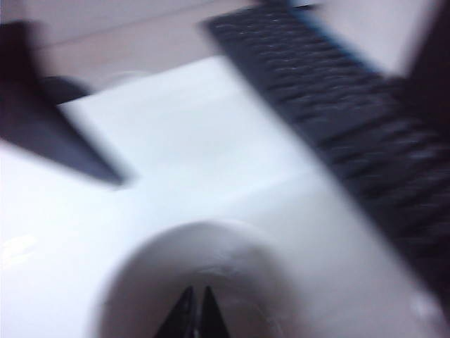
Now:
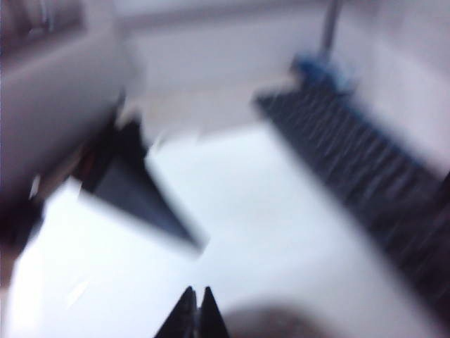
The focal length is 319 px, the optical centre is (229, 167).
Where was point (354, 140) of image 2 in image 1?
[305, 53]
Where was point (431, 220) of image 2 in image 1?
[381, 123]
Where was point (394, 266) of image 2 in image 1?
[345, 170]
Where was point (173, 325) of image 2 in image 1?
on the gripper
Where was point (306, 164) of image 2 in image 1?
[256, 83]
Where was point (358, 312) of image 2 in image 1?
[313, 218]
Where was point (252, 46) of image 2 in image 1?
out of view
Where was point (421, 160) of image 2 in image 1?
[372, 66]
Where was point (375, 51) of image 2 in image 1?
out of view
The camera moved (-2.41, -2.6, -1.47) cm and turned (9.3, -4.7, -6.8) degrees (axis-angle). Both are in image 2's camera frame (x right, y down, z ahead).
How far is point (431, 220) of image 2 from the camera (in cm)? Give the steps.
In image 1: (381, 123)
Lens distortion: small
Corrected for the turn = (381, 123) rotated by (-9.3, 4.7, 6.8) degrees = (415, 195)
Parallax in y = 195 - 220 = -25 px
Pixels from centre = 195 - 167 = 28 px
Depth = (focal length * move down - pixels from centre * move ahead) / parallax = (319 * (-2.6) - 28 * (-1.47)) / (-25) = (-829.4 - (-41.16)) / (-25) = -788.24 / (-25) = 31.5 cm
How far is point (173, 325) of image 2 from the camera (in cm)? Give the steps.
In image 1: it moves with the camera, so can't triangulate
Depth by eye: about 7.8 cm
